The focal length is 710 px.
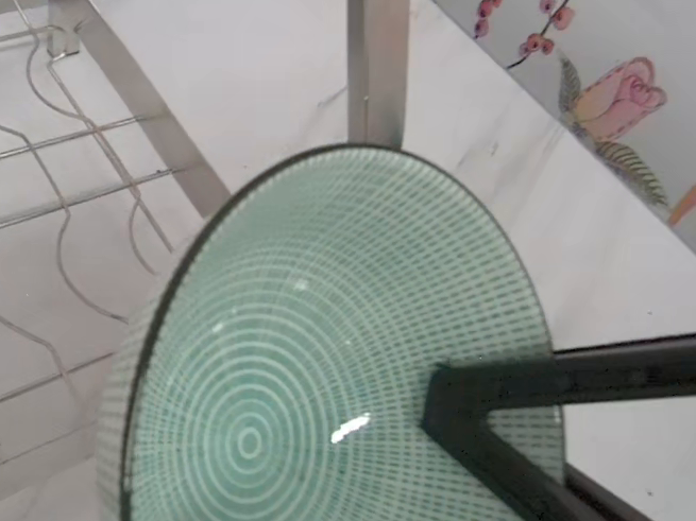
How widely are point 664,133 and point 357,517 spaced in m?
0.505

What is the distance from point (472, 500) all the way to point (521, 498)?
14mm

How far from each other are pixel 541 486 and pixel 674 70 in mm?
493

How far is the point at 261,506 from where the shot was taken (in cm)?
16.5

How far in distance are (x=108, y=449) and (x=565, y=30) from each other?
0.599 meters

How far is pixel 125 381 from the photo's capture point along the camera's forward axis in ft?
0.357

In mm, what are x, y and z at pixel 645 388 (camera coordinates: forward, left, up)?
(154, -55, -24)

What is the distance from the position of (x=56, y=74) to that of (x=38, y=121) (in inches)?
1.52

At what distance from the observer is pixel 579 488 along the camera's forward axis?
172 mm

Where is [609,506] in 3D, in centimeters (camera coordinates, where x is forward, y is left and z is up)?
(17.1, -5.4, -5.1)

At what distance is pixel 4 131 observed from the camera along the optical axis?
383mm

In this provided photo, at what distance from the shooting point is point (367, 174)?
14.8 centimetres

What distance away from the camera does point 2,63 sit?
41.9 centimetres

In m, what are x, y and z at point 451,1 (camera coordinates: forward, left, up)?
(0.713, -0.083, 0.219)

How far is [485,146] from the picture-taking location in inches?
21.00

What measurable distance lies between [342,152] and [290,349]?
45mm

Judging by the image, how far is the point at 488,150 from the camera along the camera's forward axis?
532 mm

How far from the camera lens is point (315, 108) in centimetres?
50.0
